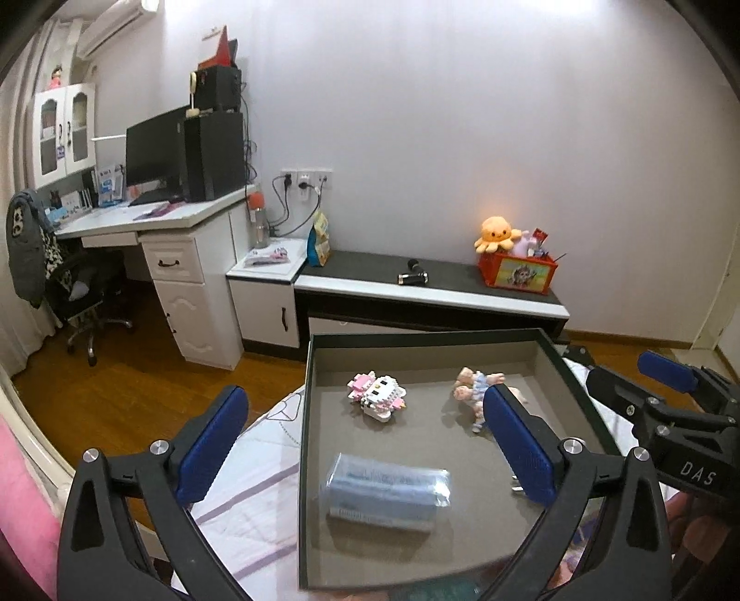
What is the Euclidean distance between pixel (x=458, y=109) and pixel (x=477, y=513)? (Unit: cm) They're about 129.7 centimetres apart.
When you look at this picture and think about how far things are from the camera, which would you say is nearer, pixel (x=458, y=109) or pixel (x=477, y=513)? Pixel (x=477, y=513) sits closer.
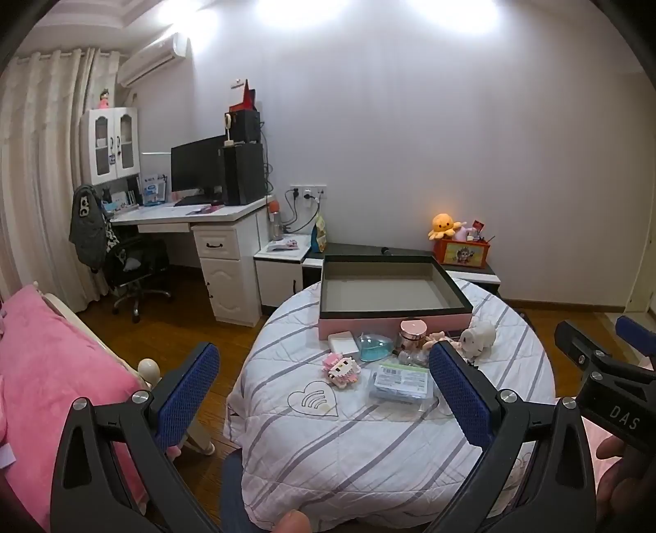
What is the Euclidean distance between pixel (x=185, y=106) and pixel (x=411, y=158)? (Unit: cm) They're about 177.5 centimetres apart.
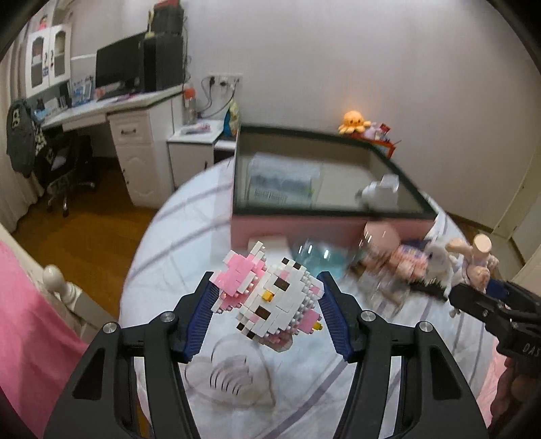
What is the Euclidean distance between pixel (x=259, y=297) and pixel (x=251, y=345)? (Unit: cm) They're about 8.7 centimetres apart.
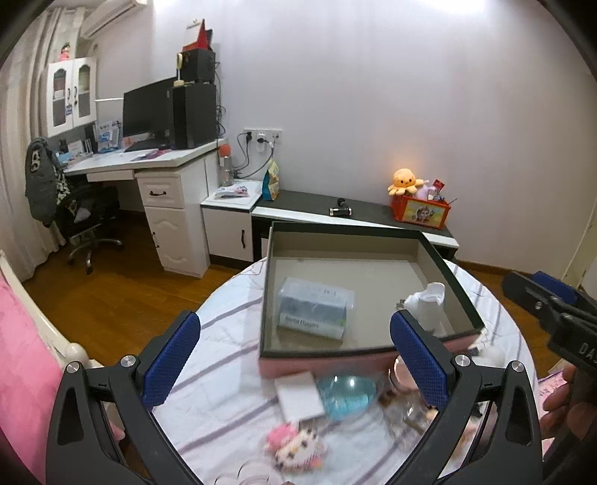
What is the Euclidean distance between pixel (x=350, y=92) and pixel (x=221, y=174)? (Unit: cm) They're about 91.3 centimetres apart.
